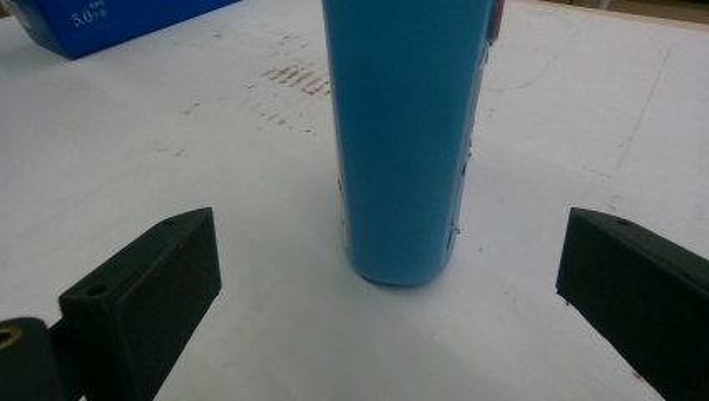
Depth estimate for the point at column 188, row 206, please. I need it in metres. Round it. About 0.19m.
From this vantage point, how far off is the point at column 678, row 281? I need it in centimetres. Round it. Around 6cm.
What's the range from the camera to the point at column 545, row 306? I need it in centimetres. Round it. I'd say 14cm.
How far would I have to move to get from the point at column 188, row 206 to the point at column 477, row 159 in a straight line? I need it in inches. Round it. Somewhere around 6in.
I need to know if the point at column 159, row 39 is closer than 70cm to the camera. Yes
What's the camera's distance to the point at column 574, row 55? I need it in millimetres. Looks like 302mm.
